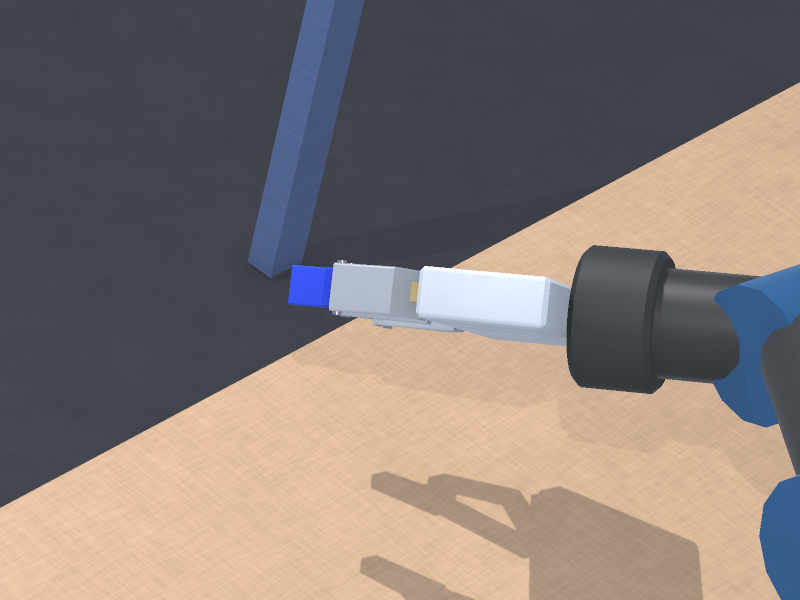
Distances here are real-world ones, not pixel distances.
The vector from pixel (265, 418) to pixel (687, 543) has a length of 0.22 m.
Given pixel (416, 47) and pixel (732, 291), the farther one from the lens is pixel (416, 47).
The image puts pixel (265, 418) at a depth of 1.76 m.
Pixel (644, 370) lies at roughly 1.63 m from the camera.
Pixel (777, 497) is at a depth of 1.40 m.
